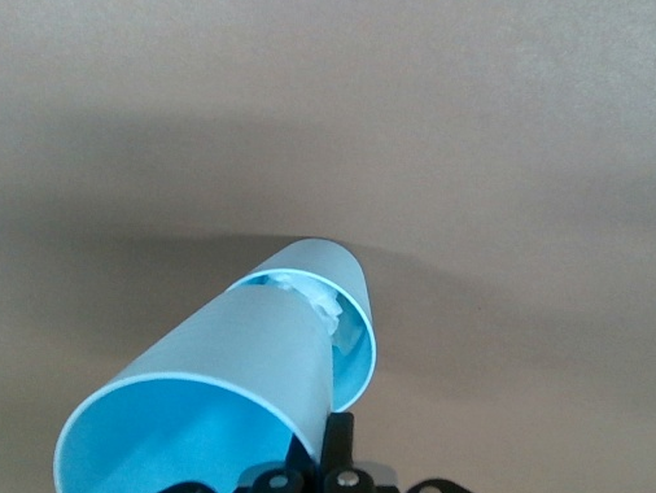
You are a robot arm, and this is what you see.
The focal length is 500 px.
Guess how far pixel <654, 142> is from the lens.
Somewhere near 24.8 cm.
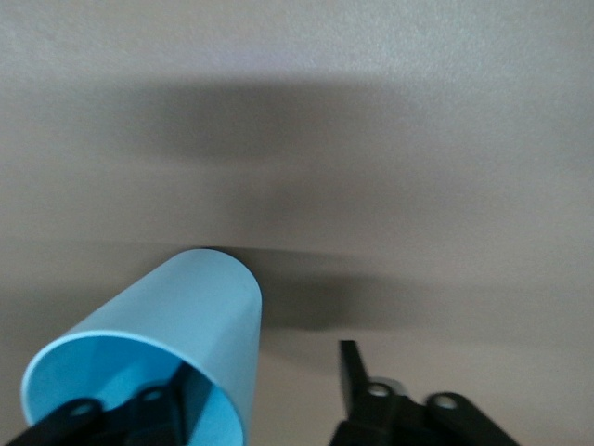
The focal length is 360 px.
Guess how far pixel <320, 80> is from the lens.
Somewhere near 15.7 cm.
